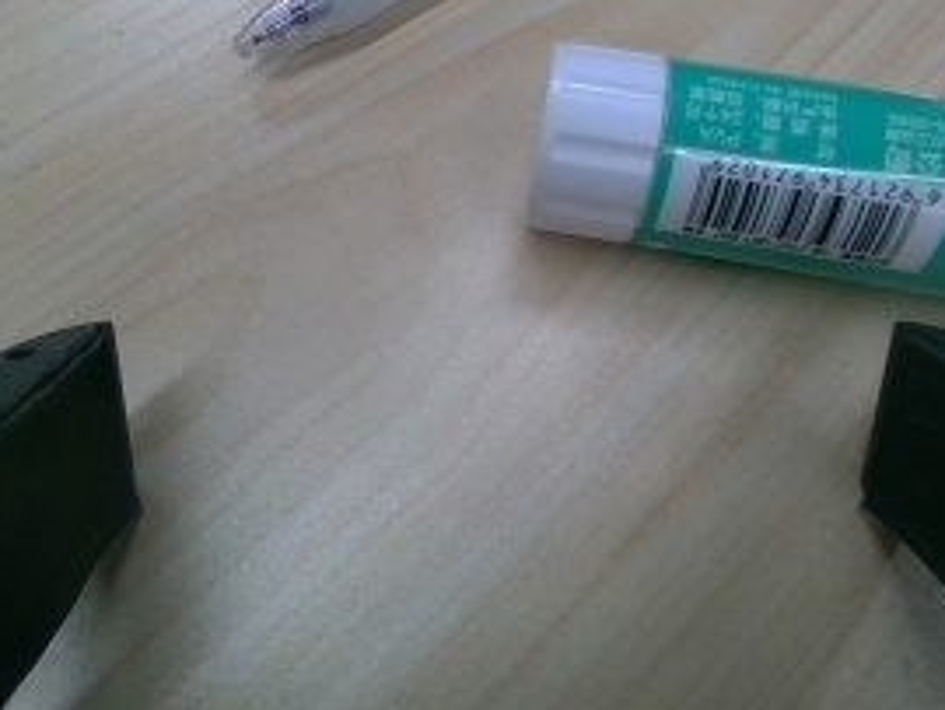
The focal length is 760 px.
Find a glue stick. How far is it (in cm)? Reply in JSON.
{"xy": [866, 187], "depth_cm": 8.9}
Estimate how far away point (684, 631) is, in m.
0.088
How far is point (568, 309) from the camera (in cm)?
10.7
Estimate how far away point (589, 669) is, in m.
0.086
